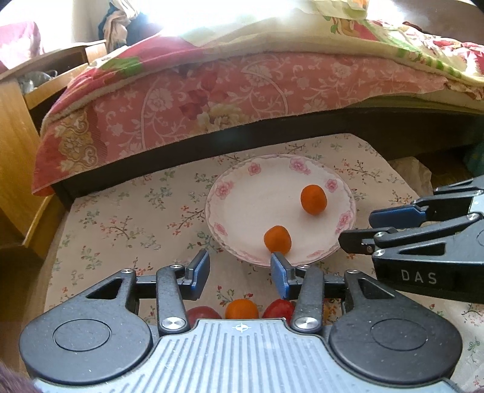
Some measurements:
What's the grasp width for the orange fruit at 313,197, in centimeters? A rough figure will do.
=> About 3 cm across.
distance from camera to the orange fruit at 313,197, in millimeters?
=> 259 mm or so.
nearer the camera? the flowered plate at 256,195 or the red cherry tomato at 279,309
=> It looks like the red cherry tomato is nearer.
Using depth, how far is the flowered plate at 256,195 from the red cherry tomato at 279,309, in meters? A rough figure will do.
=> Around 0.16 m, point to point.
